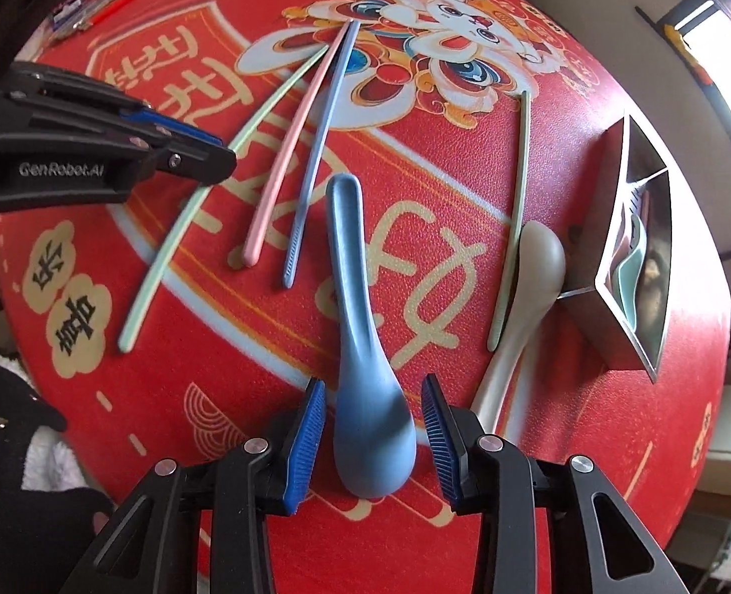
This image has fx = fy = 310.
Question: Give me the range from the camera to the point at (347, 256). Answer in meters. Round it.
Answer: 0.13

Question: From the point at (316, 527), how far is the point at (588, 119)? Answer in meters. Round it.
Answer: 0.42

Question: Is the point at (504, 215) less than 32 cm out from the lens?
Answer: Yes.

